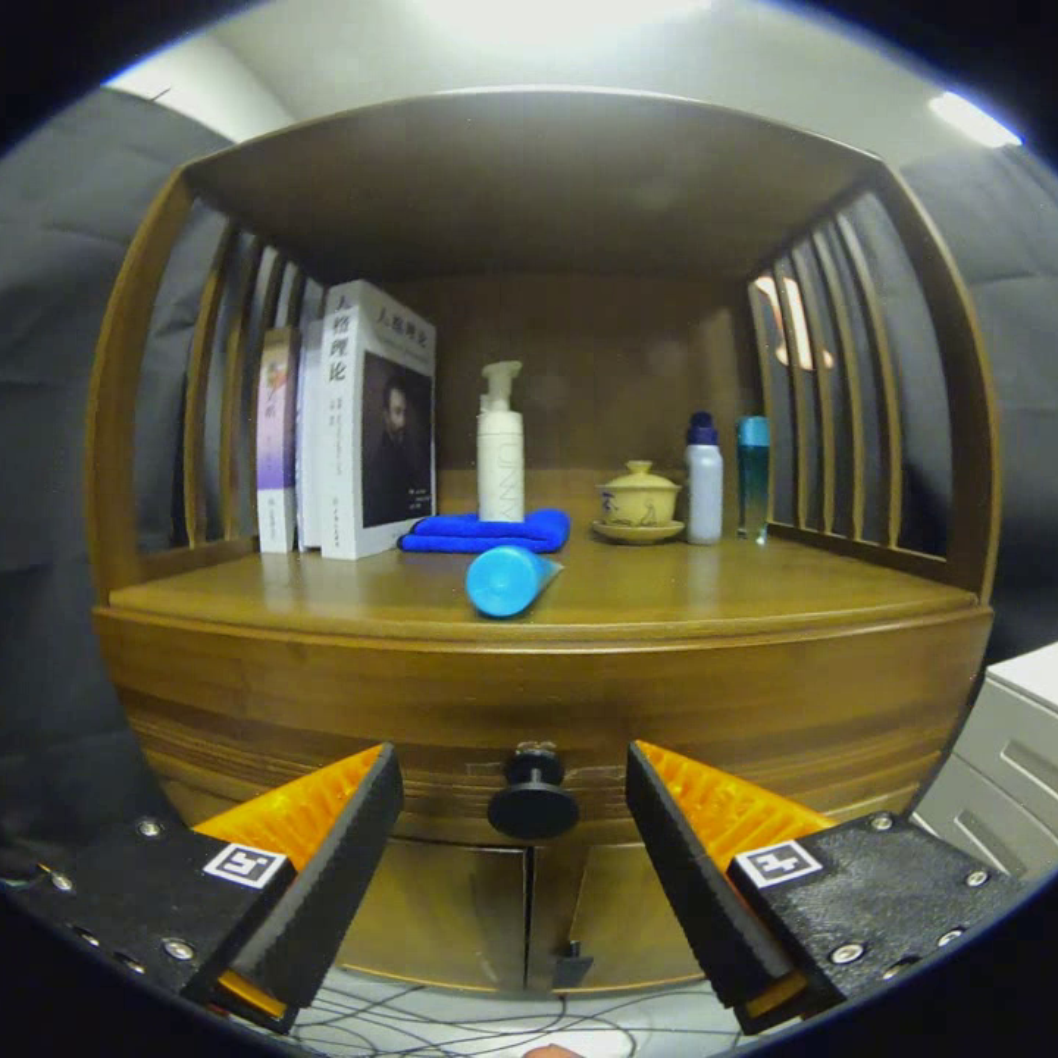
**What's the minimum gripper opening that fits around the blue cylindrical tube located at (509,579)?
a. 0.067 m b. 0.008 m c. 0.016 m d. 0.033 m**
d

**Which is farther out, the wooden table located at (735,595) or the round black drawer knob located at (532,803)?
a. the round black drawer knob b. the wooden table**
b

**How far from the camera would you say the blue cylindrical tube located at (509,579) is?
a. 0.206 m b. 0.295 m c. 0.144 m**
a

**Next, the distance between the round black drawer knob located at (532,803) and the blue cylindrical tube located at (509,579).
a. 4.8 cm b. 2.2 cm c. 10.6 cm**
c

